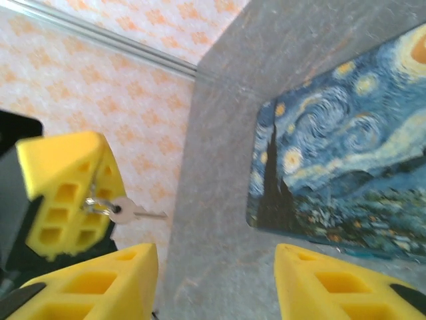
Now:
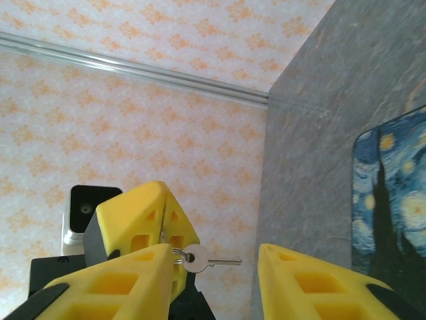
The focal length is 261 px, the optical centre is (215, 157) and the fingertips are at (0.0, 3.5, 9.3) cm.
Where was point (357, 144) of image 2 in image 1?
[260, 111]
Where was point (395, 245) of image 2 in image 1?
[276, 187]
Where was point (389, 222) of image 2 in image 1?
[274, 171]
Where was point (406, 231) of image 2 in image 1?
[284, 176]
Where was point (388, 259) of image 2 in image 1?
[270, 198]
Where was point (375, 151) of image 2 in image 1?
[271, 116]
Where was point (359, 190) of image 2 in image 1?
[258, 148]
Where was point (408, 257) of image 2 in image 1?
[282, 195]
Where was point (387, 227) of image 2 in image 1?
[273, 175]
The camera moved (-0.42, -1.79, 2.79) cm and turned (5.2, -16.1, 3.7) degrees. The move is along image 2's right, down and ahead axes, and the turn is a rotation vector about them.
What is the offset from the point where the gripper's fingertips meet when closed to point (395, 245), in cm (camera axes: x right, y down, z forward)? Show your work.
Match in image 1: (276, 187)
Lens distortion: small
Without the rotation = (276, 187) rotated by (-5.2, 16.1, -3.7) degrees = (366, 209)
Shift in y = 209 - 245 = -36 px
Pixels from centre = 209 - 157 = 52 px
Depth = (focal length × move down - pixels from centre × move ahead) / shift = (261 × (-1.79) - 52 × 2.79) / (-36) = (-467.19 - 145.08) / (-36) = -612.27 / (-36) = 17.0 cm
Right of the camera = (x - centre x) × depth / focal length = (395 - 215) × 17.0 / 261 = 11.7 cm
Down from the camera = (y - centre y) × depth / focal length = (245 - 157) × 17.0 / 261 = 5.7 cm
Offset = (right, down, depth) - fingertips = (11.7, 5.7, 17.0) - (0.0, 3.5, 9.3) = (11.7, 2.2, 7.7) cm
Would closing now pinch that exact spot? no
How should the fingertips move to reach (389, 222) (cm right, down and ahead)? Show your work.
Match in image 1: (274, 171)
Lens distortion: small
Without the rotation = (274, 171) rotated by (-5.2, 16.1, -3.7) degrees = (361, 191)
Shift in y = 191 - 222 = -31 px
Pixels from centre = 191 - 157 = 34 px
Depth = (focal length × move down - pixels from centre × move ahead) / shift = (261 × (-1.79) - 34 × 2.79) / (-31) = (-467.19 - 94.86) / (-31) = -562.05 / (-31) = 18.1 cm
Right of the camera = (x - centre x) × depth / focal length = (389 - 215) × 18.1 / 261 = 12.1 cm
Down from the camera = (y - centre y) × depth / focal length = (222 - 157) × 18.1 / 261 = 4.5 cm
Offset = (right, down, depth) - fingertips = (12.1, 4.5, 18.1) - (0.0, 3.5, 9.3) = (12.1, 1.0, 8.8) cm
Would closing now pinch that exact spot? no
